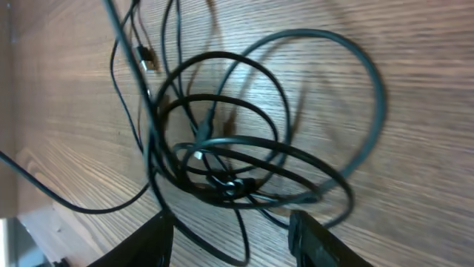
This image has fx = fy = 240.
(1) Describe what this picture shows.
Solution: A tangle of dark, thin cable is looped loosely over a brown wood-grain surface. Two dark gripper tips reach in from the bottom edge. The left side of the view is blurry, with pale and greyish shapes beyond the surface.
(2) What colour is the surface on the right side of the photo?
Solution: Brown
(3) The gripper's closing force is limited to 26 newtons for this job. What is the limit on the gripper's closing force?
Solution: 26 newtons
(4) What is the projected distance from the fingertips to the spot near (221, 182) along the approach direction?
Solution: The along-axis distance from the fingertips to the spot near (221, 182) works out to 9.0 centimeters.
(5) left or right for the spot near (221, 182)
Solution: With respect to the fingers, the spot near (221, 182) is located on the left.
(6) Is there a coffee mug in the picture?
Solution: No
